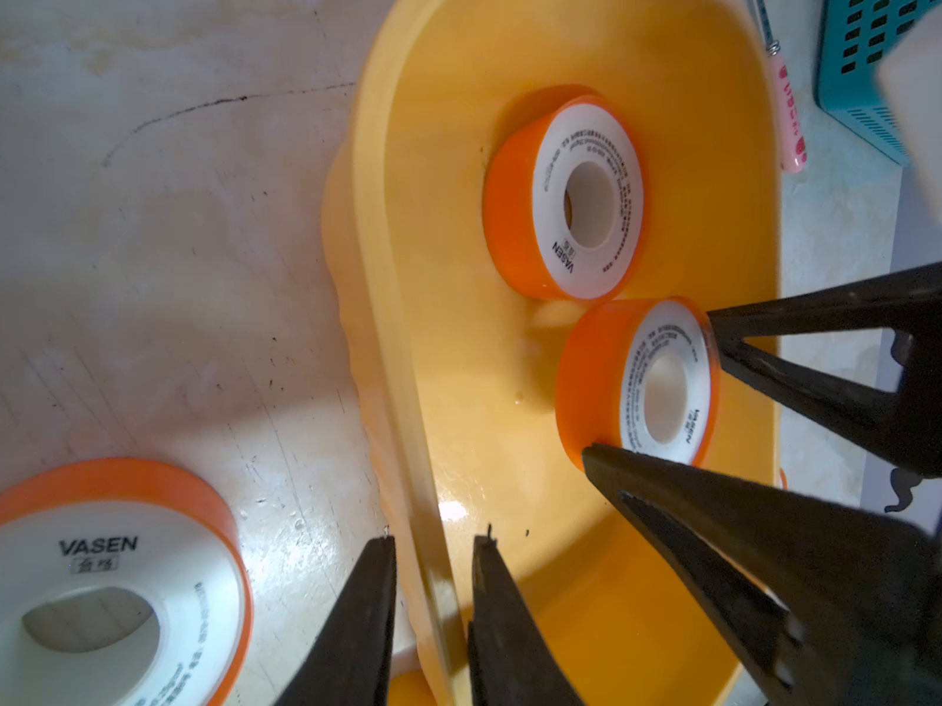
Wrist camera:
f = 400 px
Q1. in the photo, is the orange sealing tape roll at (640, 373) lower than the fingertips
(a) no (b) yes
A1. a

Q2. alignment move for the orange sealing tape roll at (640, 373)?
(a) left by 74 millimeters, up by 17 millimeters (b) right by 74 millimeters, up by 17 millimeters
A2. b

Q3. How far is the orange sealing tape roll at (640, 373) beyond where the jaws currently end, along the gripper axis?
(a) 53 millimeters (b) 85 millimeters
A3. a

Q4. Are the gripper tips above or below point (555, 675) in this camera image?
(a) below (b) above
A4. b

